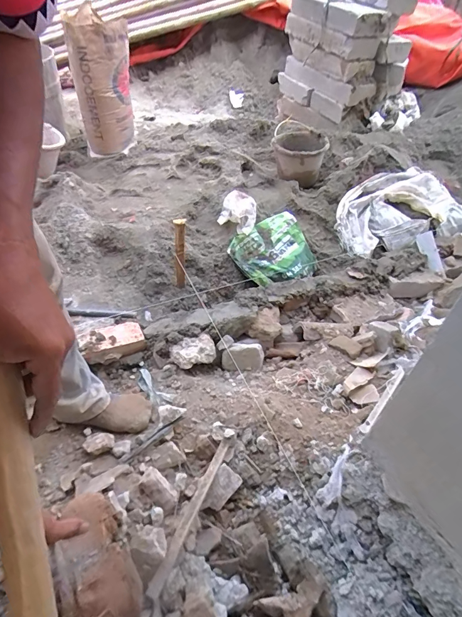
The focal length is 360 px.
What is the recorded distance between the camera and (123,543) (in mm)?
549

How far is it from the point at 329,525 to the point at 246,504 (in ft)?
0.524

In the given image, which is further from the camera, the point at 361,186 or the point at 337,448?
the point at 361,186

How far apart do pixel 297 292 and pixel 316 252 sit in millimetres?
425

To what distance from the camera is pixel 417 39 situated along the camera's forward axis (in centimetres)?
221.9

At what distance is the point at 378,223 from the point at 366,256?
0.159 metres

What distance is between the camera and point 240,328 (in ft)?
3.424

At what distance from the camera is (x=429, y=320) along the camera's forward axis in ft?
3.530

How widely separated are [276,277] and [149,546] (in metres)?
0.998

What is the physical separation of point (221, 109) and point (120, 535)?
8.789ft

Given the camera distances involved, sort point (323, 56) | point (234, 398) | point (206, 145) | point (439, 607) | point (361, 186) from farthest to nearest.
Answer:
point (323, 56) > point (206, 145) > point (361, 186) > point (234, 398) > point (439, 607)

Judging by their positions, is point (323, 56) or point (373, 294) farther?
point (323, 56)

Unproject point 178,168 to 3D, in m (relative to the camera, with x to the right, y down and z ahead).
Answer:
(-0.251, -0.673, 1.740)

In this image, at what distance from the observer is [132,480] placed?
68.8 cm

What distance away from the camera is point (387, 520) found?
60.6cm

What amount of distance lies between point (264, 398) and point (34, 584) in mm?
629

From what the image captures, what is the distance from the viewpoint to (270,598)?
590mm

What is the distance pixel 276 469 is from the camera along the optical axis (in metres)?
0.728

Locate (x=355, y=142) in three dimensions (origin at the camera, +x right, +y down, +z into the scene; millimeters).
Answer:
(631, -841, 1838)

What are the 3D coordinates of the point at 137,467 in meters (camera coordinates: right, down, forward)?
(-0.187, 0.318, 0.727)

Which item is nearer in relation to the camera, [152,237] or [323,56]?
[152,237]

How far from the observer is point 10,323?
26.1 centimetres

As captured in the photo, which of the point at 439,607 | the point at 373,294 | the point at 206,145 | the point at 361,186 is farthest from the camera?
the point at 206,145
